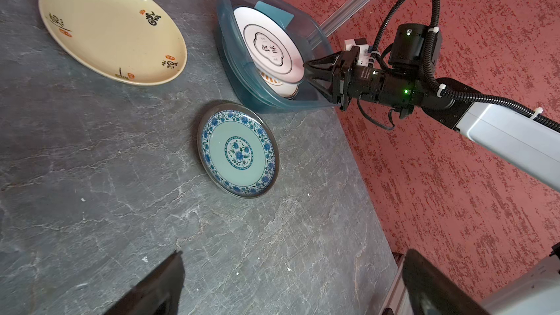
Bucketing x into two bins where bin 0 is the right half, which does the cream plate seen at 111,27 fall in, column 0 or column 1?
column 1
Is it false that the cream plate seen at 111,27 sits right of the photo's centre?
yes
